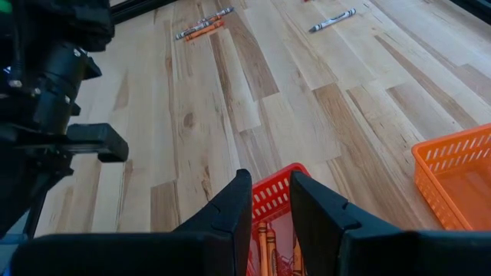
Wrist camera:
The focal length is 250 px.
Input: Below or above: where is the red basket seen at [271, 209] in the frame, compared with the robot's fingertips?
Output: below
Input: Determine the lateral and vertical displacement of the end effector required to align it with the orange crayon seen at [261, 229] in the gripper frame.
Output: 0.2 cm to the right / 13.4 cm down
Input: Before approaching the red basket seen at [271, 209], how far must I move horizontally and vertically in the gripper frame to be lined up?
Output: 1.3 cm to the right / 11.6 cm down
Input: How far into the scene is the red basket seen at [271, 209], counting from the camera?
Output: 27.5 cm
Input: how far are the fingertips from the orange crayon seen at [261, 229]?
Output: 18.1 cm
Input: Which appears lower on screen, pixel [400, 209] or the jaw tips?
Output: pixel [400, 209]
